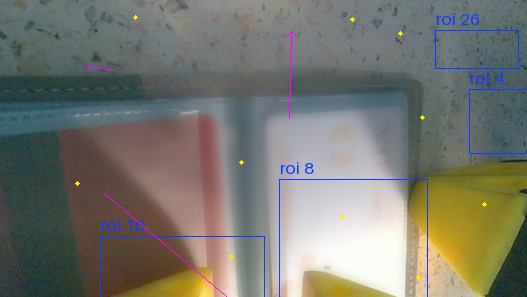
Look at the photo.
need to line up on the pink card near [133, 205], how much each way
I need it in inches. Just 1.2 inches to the left and 0.9 inches up.
